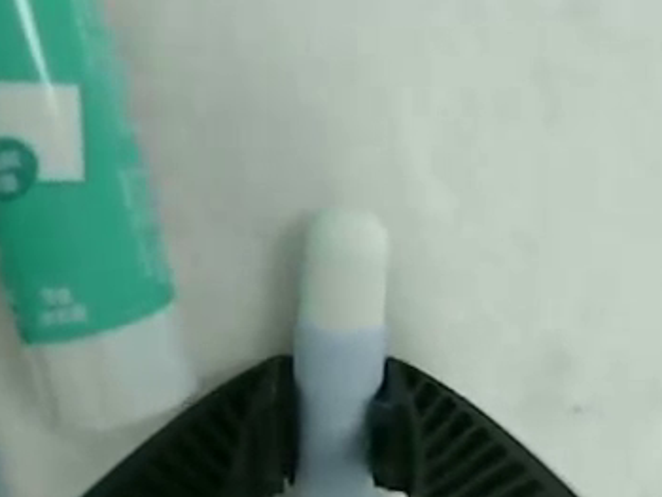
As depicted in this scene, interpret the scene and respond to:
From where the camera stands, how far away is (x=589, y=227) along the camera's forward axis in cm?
15.1

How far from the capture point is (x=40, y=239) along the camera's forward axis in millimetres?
126

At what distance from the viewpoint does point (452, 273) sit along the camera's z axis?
5.99 inches

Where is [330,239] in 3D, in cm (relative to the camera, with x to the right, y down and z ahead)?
(0.0, -0.1, 13.5)

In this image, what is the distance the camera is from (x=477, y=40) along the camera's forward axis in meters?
0.14

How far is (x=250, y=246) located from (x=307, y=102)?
0.087 ft

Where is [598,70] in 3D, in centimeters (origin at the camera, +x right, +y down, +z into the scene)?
(4.6, -3.0, 14.4)

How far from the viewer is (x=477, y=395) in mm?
158

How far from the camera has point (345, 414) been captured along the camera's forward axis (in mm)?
134

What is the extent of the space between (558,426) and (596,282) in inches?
1.14

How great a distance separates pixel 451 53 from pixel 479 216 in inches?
1.12

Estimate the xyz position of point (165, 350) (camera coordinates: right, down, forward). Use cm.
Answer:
(-2.7, 1.6, 13.9)

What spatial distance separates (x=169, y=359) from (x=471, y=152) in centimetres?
6.2

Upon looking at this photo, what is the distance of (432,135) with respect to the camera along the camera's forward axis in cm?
14.6

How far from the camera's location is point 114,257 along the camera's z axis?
130mm

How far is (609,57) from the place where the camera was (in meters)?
0.14

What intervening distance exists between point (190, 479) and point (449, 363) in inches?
2.55

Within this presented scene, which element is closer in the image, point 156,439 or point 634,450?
point 156,439

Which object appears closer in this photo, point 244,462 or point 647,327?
point 244,462
